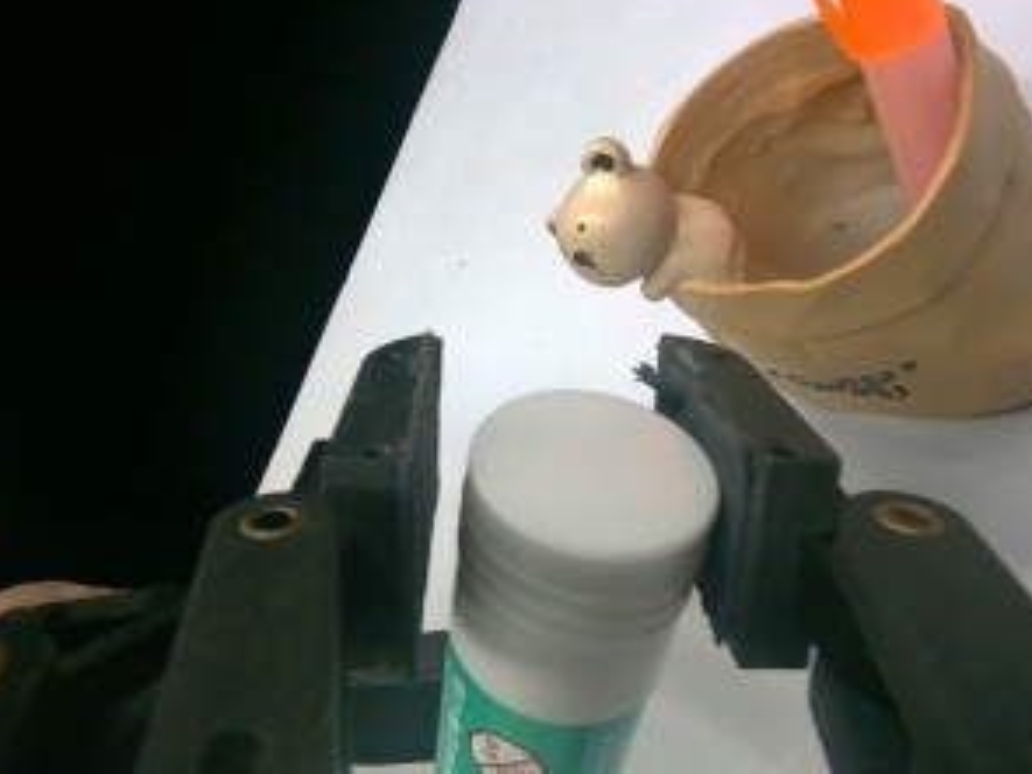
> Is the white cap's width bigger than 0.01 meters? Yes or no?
yes
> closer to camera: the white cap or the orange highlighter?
white cap
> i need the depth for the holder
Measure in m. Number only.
0.136
